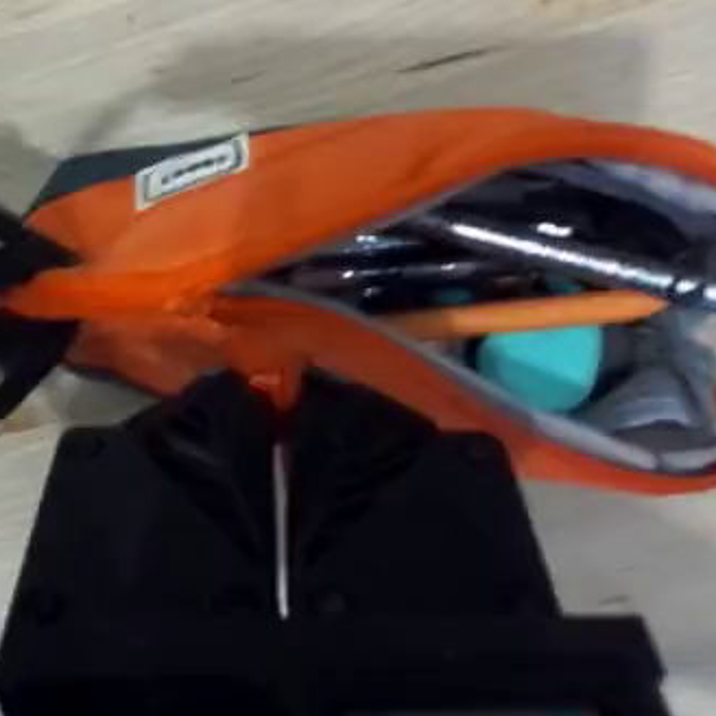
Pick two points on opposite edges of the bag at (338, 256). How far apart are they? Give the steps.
Real size ≈ 21.0 cm
Opposite edges: (36, 202), (697, 322)
Size in pixels = √((697 − 36)² + (322 − 202)²) = 672 px
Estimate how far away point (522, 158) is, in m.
0.183
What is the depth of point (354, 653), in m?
0.099
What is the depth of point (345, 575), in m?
0.118
